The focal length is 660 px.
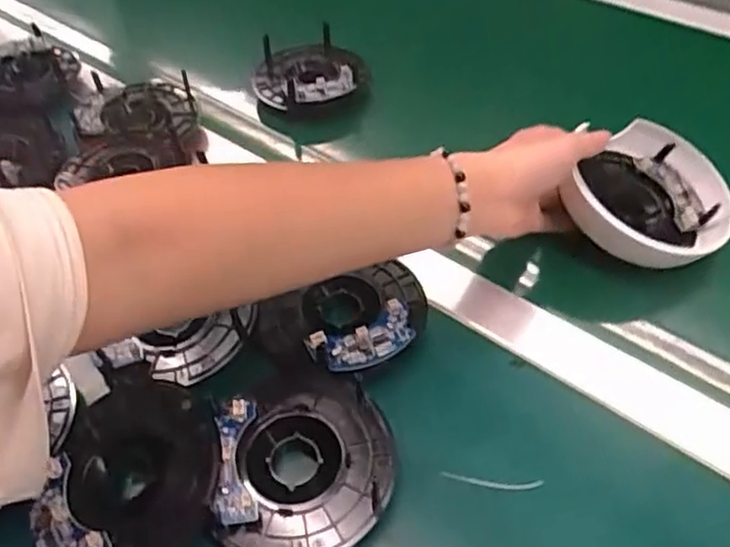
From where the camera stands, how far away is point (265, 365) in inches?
14.77

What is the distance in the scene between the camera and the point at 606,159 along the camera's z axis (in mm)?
493

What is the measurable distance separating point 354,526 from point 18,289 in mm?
188

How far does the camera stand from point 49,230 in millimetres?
241

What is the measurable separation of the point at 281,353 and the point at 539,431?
0.493 feet

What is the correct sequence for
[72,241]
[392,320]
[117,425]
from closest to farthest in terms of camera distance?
[72,241] → [117,425] → [392,320]

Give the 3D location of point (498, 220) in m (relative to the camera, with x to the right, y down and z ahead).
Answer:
(0.077, -0.031, 0.389)

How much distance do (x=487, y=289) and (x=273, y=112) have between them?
0.815 ft

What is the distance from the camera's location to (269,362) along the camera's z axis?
0.376 metres

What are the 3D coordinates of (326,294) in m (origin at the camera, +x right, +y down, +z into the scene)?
(-0.025, 0.013, 0.415)

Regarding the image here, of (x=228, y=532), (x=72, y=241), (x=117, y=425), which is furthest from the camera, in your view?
(x=117, y=425)

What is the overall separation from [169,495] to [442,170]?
0.720 ft

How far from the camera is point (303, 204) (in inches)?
11.53

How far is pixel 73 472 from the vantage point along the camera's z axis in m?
0.327

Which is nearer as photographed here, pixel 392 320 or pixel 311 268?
pixel 311 268

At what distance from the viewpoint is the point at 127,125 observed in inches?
20.75

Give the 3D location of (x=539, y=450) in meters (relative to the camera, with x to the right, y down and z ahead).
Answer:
(0.093, 0.095, 0.356)

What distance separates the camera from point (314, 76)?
0.574 m

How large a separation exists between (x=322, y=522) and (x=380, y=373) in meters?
0.088

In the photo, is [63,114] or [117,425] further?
[63,114]

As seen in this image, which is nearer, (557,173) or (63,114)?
(557,173)

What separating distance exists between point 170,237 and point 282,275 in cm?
6.0

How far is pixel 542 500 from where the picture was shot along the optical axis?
1.109 feet
